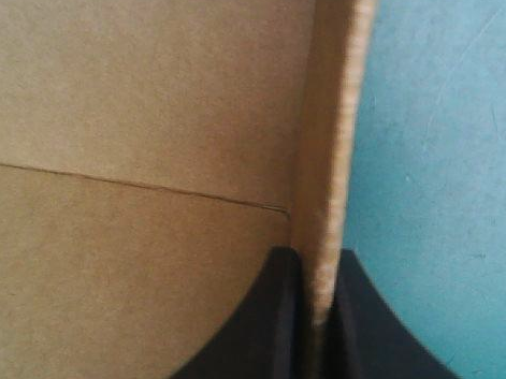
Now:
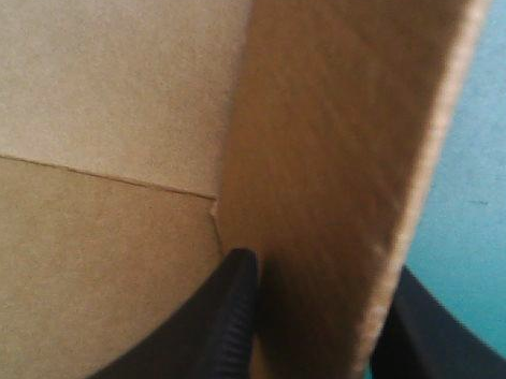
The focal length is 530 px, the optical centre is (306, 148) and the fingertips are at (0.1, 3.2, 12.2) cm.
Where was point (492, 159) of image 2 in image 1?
[487, 221]
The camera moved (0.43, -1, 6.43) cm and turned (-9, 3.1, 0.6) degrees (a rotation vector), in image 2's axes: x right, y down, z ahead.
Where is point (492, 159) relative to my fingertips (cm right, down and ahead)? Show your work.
Same point in image 1: (487, 221)
Lens distortion: small
Corrected for the turn = (487, 221) rotated by (9, -3.1, -0.6) degrees = (454, 135)
Shift in x = 454 - 492 = -38 px
Pixels from centre = 454 - 306 = 148 px
Depth = (focal length * move right - pixels from centre * move ahead) / shift = (530 * 0.43 - 148 * 6.43) / (-38) = (227.9 - 951.64) / (-38) = -723.74 / (-38) = 19.0 cm
Right of the camera = (x - centre x) * depth / focal length = (492 - 306) * 19.0 / 530 = 6.7 cm
Down from the camera = (y - centre y) * depth / focal length = (159 - 148) * 19.0 / 530 = 0.4 cm
From the fingertips = (right, down, depth) - fingertips = (6.7, 0.4, 19.0) - (0.1, 3.2, 12.2) = (6.6, -2.8, 6.8) cm
Would closing now pinch that exact spot? no
